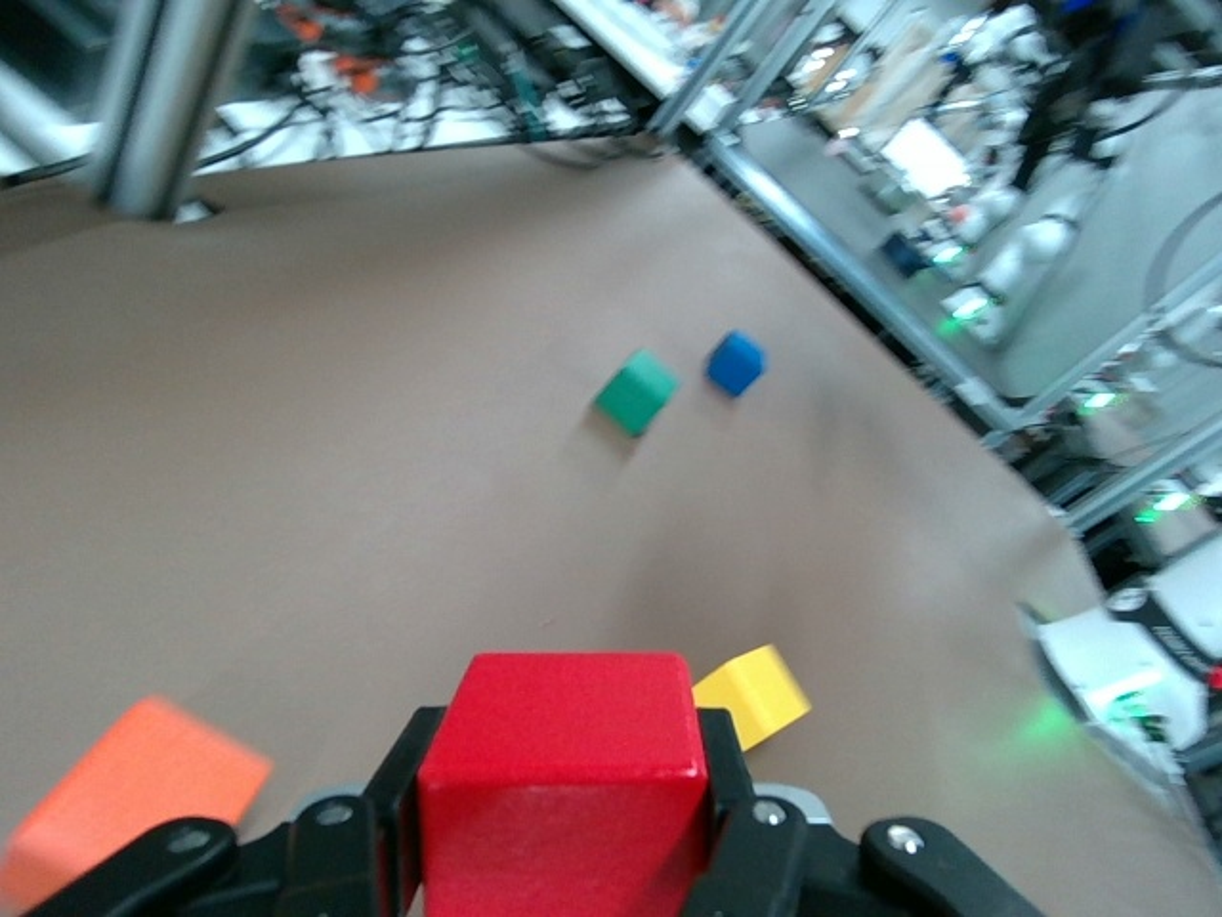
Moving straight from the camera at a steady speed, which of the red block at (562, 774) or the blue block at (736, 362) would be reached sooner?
the red block
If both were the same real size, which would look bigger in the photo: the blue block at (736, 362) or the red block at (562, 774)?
the red block
